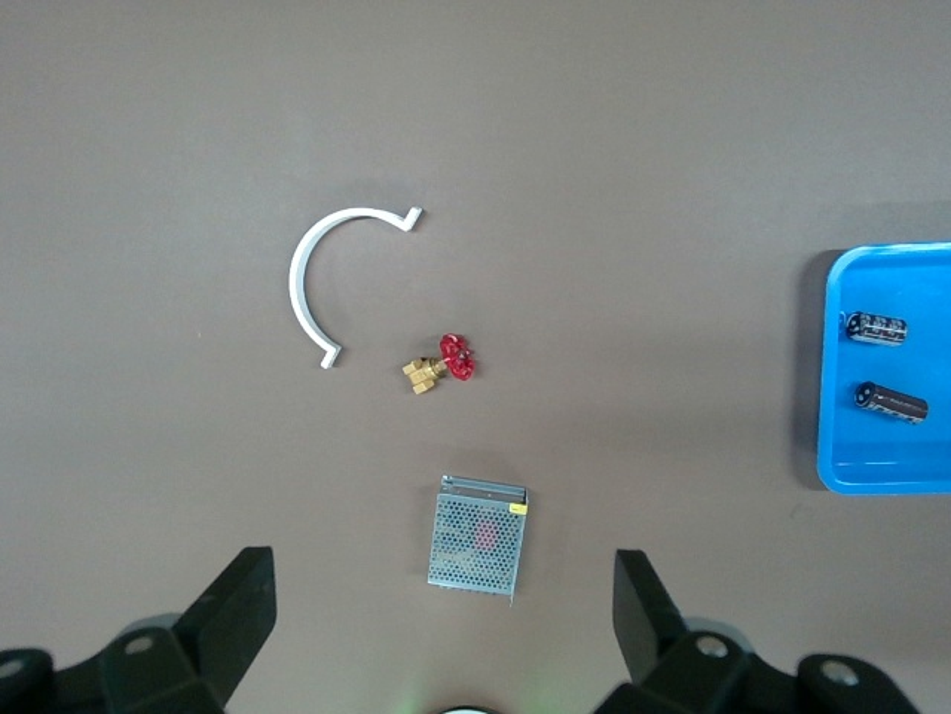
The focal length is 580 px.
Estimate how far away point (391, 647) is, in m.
0.703
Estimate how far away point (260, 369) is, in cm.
65.6
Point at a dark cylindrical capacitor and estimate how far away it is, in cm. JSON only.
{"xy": [864, 327], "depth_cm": 58.7}
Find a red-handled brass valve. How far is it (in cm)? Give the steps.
Location: (424, 371)
Opposite edges: (411, 380), (469, 350)
Size in the image = sqrt((469 - 411)**2 + (380 - 350)**2) = 65 px
Actual size ~ 7.2 cm
Distance = focal length * actual size / size in the image = 580 * 7.2 / 65 = 64.2 cm
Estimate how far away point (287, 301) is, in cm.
64.2
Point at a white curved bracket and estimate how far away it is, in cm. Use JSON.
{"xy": [299, 264], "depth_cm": 61.7}
